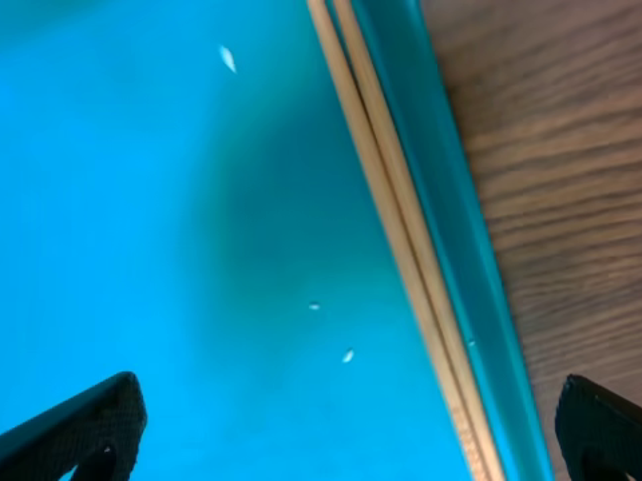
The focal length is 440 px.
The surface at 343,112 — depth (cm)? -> approx. 13.9 centimetres
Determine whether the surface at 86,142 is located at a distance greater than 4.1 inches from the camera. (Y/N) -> Y
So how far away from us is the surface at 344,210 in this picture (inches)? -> approx. 6.0 inches
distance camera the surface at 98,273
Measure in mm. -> approx. 177 millimetres
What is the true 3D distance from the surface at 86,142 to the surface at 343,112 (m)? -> approx. 0.090 metres
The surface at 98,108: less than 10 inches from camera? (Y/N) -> Y
